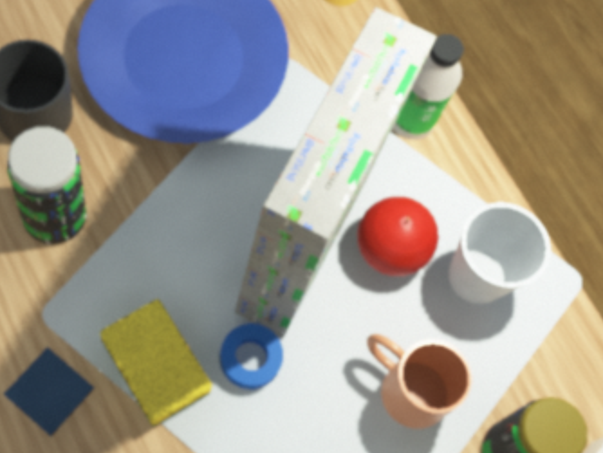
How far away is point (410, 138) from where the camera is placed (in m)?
1.175

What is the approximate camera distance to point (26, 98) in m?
1.131

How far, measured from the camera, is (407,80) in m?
0.871

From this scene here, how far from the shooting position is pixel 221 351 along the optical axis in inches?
41.16

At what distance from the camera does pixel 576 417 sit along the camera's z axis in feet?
3.167

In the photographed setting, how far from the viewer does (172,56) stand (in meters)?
1.171

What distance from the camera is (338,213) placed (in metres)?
0.821

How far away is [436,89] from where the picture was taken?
107.7 centimetres

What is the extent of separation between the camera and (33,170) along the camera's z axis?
0.950m
